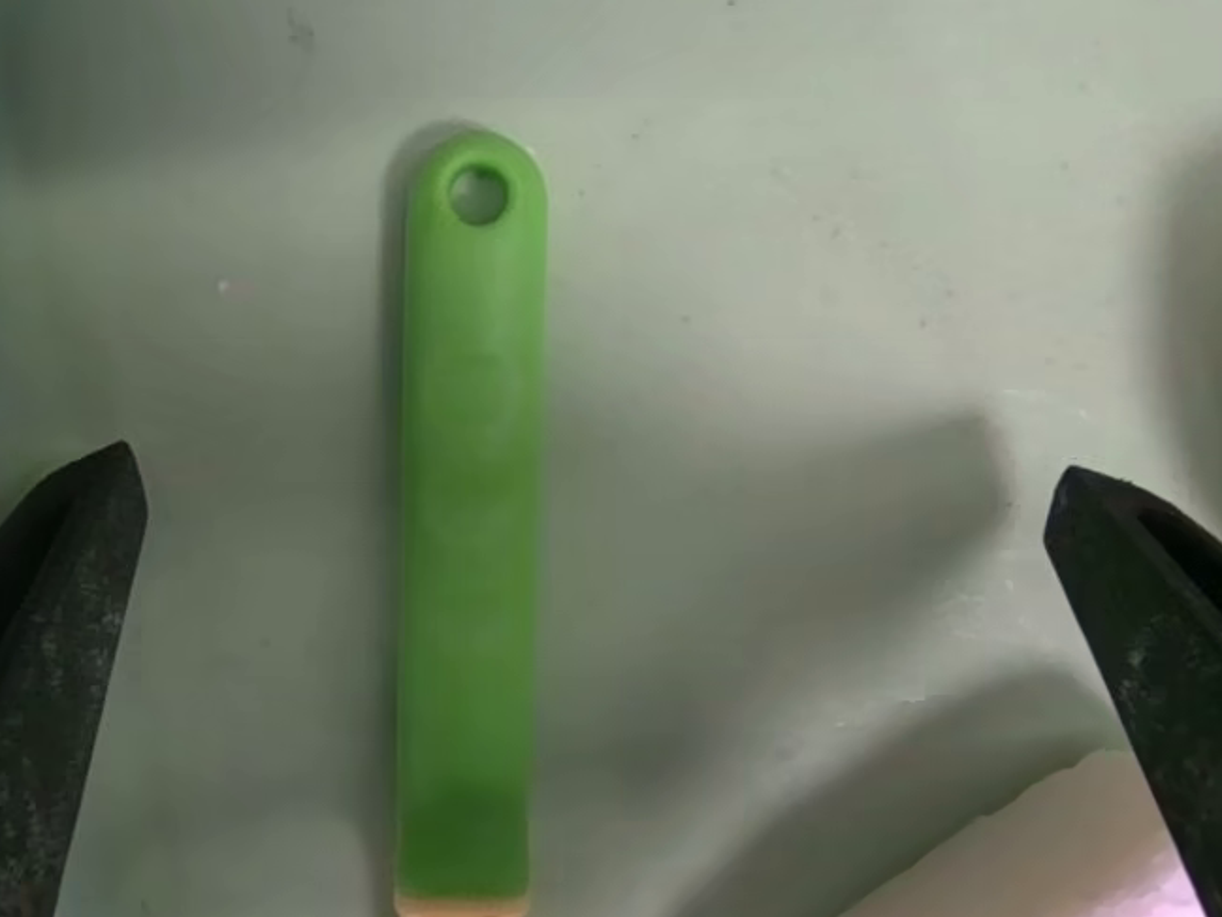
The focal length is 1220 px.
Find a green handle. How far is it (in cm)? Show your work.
Pixel: (473, 258)
Endpoints: (463, 900), (476, 131)
Apparent size = √((476 − 463)² + (900 − 131)²) = 769 px
Physical size ≈ 8.1 cm
Depth = focal length × physical size ÷ apparent size = 1220 × 8.1 ÷ 769 = 12.9 cm
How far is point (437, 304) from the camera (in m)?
0.124
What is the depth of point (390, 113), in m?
0.128
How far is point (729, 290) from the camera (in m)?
0.133
